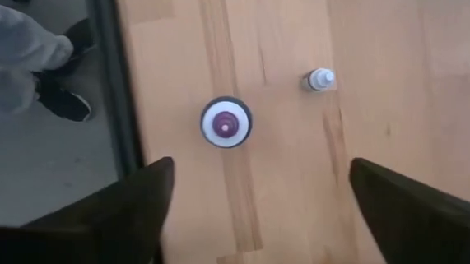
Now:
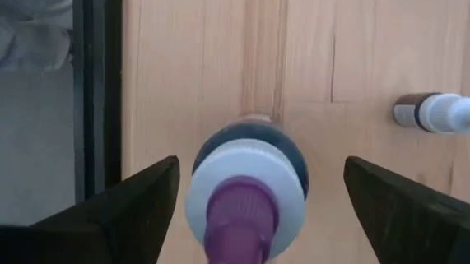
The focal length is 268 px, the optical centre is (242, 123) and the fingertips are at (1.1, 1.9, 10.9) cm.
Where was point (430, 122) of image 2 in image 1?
[314, 85]
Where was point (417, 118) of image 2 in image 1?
[310, 84]
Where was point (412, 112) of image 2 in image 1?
[307, 81]
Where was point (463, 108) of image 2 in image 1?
[321, 74]
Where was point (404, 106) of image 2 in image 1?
[305, 79]
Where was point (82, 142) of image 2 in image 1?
[117, 138]
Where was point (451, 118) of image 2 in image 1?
[319, 81]
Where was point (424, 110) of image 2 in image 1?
[310, 79]
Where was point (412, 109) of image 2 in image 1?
[307, 80]
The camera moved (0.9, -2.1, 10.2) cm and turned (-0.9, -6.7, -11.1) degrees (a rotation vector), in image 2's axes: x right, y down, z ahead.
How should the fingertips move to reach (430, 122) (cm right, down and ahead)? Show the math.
Same point in image 1: (314, 85)
Lens distortion: small
Corrected for the turn = (314, 85) rotated by (0.9, 6.7, 11.1) degrees = (356, 97)
Parallax in x = 356 - 430 = -74 px
Pixels from centre = 356 - 242 = 114 px
Depth = (focal length * move right - pixels from centre * move ahead) / parallax = (268 * 0.9 - 114 * 10.2) / (-74) = (241.2 - 1162.8) / (-74) = -921.6 / (-74) = 12.5 cm
Right of the camera = (x - centre x) * depth / focal length = (430 - 242) * 12.5 / 268 = 8.8 cm
Down from the camera = (y - centre y) * depth / focal length = (122 - 123) * 12.5 / 268 = 0.0 cm
From the fingertips = (right, down, depth) - fingertips = (8.8, 0.0, 12.5) - (1.1, 1.9, 10.9) = (7.7, -1.9, 1.6) cm
If I closed now, would that point be between the fingertips? no
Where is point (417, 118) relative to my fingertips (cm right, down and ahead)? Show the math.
Same point in image 1: (310, 84)
Lens distortion: small
Corrected for the turn = (310, 84) rotated by (0.9, 6.7, 11.1) degrees = (352, 96)
Parallax in x = 352 - 417 = -65 px
Pixels from centre = 352 - 242 = 110 px
Depth = (focal length * move right - pixels from centre * move ahead) / parallax = (268 * 0.9 - 110 * 10.2) / (-65) = (241.2 - 1122) / (-65) = -880.8 / (-65) = 13.6 cm
Right of the camera = (x - centre x) * depth / focal length = (417 - 242) * 13.6 / 268 = 8.9 cm
Down from the camera = (y - centre y) * depth / focal length = (118 - 123) * 13.6 / 268 = -0.3 cm
From the fingertips = (right, down, depth) - fingertips = (8.9, -0.3, 13.6) - (1.1, 1.9, 10.9) = (7.8, -2.2, 2.7) cm
If I closed now, would that point be between the fingertips? no
